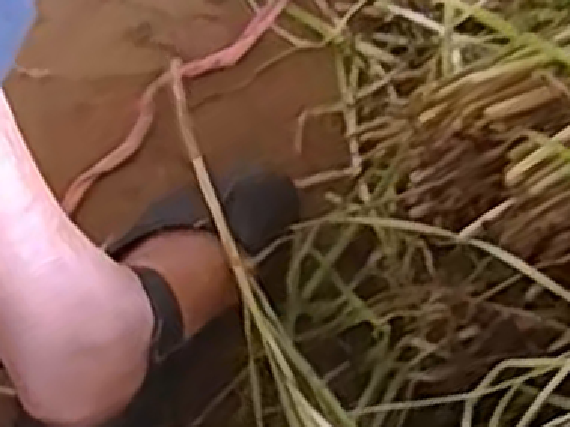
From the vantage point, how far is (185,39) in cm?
78.5

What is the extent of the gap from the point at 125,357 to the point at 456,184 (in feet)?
0.640

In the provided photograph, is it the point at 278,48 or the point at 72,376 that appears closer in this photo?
the point at 72,376

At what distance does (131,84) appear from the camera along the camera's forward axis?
0.761 meters

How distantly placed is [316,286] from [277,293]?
28mm

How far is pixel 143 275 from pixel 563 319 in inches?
8.46

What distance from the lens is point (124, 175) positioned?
0.725 m

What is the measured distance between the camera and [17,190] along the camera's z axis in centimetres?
50.7

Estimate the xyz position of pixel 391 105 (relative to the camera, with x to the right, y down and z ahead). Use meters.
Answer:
(0.068, -0.069, 0.743)

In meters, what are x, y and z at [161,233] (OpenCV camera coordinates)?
(-0.071, 0.012, 0.665)

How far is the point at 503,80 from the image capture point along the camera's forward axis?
0.597 metres

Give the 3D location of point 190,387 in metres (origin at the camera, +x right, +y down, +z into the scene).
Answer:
(-0.053, 0.097, 0.649)

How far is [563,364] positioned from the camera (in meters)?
0.541

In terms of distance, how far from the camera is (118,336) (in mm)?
574

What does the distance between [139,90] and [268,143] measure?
0.307ft

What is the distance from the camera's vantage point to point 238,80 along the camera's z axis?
0.775 meters

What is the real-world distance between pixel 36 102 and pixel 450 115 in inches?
11.30

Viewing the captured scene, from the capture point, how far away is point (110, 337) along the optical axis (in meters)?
0.573

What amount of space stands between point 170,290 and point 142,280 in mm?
16
